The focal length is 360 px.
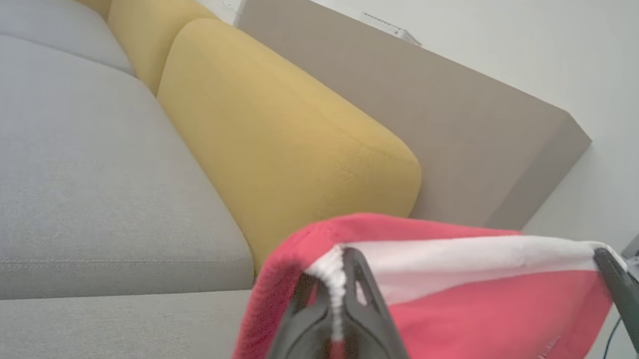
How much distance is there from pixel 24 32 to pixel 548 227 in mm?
1798

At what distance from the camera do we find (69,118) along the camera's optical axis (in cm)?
86.1

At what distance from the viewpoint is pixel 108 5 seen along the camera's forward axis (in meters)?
2.38

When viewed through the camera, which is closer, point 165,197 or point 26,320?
point 26,320

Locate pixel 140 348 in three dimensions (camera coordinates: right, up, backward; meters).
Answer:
(-0.213, -0.200, -0.410)

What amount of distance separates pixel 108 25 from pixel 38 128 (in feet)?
6.12

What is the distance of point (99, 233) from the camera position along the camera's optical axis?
594 millimetres

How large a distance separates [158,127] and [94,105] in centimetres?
17.0

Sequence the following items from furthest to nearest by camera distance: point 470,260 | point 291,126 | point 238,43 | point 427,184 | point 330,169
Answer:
point 238,43
point 427,184
point 291,126
point 330,169
point 470,260

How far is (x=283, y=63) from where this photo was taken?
1125 millimetres

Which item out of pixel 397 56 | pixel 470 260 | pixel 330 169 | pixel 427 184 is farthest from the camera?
pixel 397 56

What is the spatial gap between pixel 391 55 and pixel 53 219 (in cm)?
91.5

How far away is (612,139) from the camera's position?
845mm

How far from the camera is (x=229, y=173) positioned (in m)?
0.99

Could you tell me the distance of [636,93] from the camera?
2.726 ft

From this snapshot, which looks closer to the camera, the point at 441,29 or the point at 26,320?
the point at 26,320

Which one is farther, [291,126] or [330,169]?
[291,126]

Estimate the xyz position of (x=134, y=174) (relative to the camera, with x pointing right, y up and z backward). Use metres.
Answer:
(-0.387, 0.009, -0.778)

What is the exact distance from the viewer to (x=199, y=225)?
0.74m

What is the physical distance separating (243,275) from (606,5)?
1.11 metres

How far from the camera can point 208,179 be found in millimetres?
1073

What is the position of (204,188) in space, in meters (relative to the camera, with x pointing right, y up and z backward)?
(-0.285, -0.025, -0.918)

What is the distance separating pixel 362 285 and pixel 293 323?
0.02 metres
